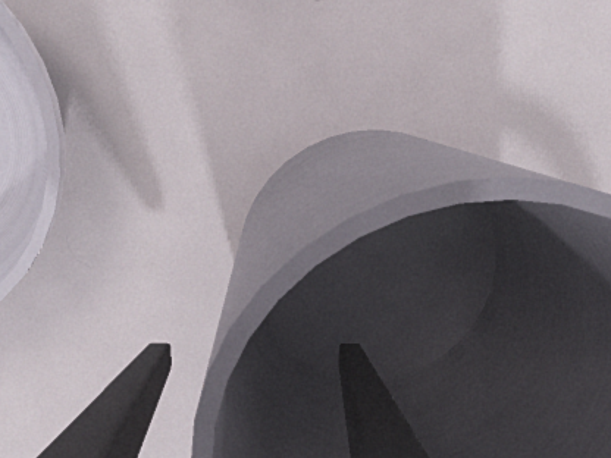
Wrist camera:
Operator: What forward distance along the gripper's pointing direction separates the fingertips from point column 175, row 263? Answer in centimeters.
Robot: 4.0
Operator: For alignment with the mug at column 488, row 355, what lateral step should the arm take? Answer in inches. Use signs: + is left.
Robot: -2.6
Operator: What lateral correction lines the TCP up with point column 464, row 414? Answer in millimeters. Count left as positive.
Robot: -57
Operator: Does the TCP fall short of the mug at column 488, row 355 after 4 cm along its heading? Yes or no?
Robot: No
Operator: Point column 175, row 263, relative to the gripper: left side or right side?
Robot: left
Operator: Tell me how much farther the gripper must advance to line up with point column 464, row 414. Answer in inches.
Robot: 0.3
